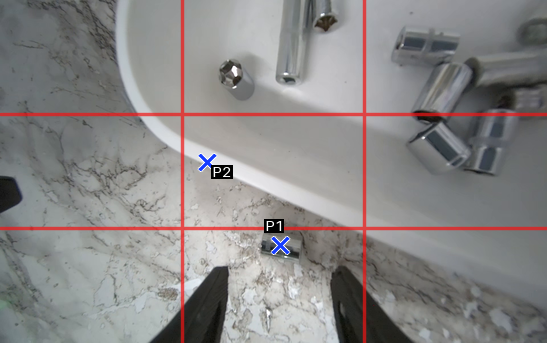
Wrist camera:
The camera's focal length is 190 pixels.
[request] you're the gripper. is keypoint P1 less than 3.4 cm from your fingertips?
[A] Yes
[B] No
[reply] [A] Yes
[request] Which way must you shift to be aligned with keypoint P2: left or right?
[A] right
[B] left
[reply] [B] left
